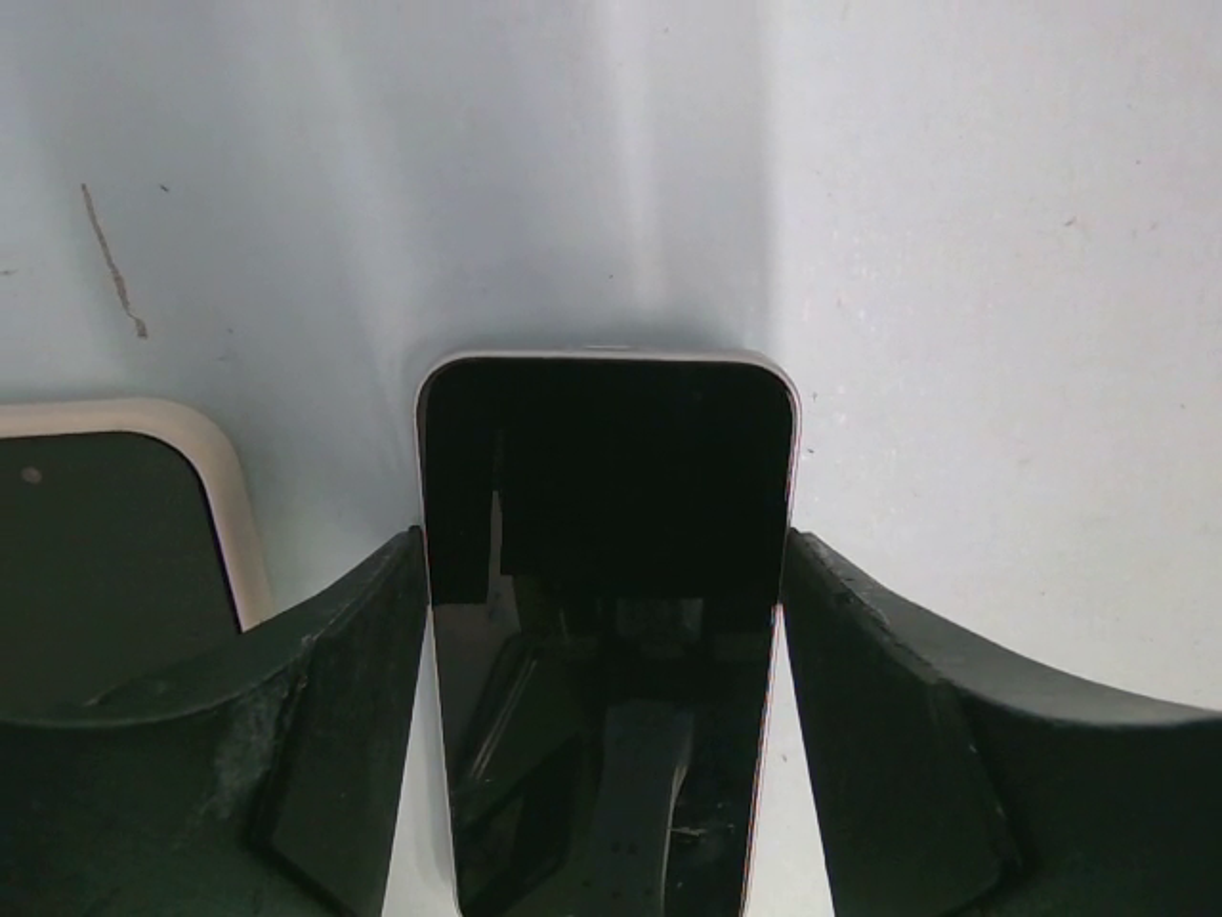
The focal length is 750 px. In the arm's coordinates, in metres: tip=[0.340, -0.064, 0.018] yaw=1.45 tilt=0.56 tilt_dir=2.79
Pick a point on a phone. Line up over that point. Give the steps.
Phone: at (608, 488)
Spot straight below the gripper: (608, 553)
Gap right in the image ≈ 0.000 m
Gap up in the image ≈ 0.013 m
Image right, in the arm's axes = (cos(yaw), sin(yaw)) = (cos(1.45), sin(1.45)) = (0.121, 0.993)
Image up, in the arm's axes = (-sin(yaw), cos(yaw)) = (-0.993, 0.121)
Move = gap right * image right + gap up * image up = 0.000 * (0.121, 0.993) + 0.013 * (-0.993, 0.121) = (-0.013, 0.002) m
Goal = tip + move = (0.340, -0.064) + (-0.013, 0.002) = (0.327, -0.062) m
Distance to move = sqrt((-0.013)^2 + 0.002^2) = 0.013 m
Already lined up (within 0.02 m)? 0.013 < 0.02, so yes
